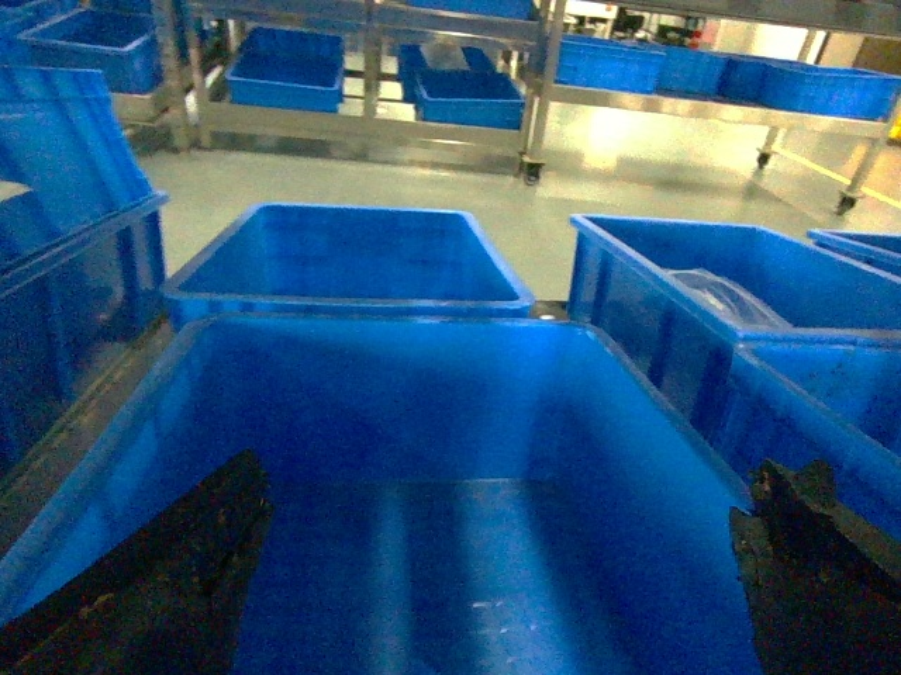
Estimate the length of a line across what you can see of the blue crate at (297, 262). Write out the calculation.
Real size ≈ 32.5 cm
Edge pixels: (185, 266), (500, 256)
Apparent size = sqrt((500 - 185)^2 + (266 - 256)^2) = 315 px
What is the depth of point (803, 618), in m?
0.081
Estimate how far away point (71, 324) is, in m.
0.579
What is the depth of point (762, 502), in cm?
9.5
